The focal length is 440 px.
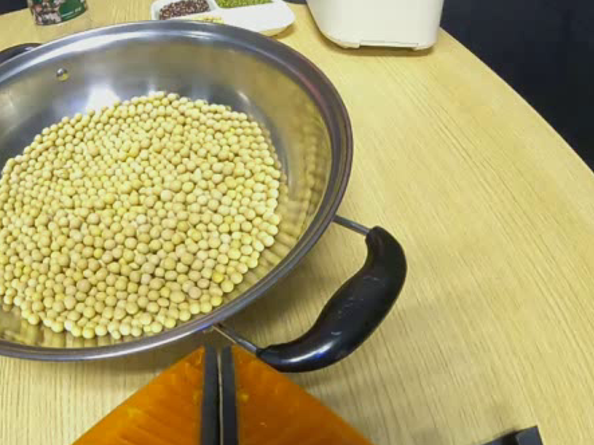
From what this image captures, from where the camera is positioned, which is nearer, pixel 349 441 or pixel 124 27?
pixel 349 441

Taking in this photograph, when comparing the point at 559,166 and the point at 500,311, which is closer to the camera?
the point at 500,311

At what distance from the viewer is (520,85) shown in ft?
2.674

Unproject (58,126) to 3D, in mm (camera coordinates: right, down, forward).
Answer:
(-164, -73, 257)

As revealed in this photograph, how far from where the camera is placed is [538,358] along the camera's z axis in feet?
0.643

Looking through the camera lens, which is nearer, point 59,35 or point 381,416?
point 381,416

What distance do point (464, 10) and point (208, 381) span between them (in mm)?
911

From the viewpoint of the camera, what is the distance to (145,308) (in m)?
0.194

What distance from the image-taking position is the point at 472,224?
256mm

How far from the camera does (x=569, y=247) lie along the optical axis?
0.245m

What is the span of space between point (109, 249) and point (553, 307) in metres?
0.255

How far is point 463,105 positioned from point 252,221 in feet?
0.764

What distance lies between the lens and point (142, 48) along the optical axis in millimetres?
265

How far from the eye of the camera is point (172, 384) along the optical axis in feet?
0.392

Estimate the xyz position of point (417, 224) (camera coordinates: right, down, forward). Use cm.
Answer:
(7.4, 0.3, 25.4)

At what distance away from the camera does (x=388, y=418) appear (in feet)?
0.581

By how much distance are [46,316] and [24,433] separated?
7.2 centimetres

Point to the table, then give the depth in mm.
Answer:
[508, 240], 249 mm
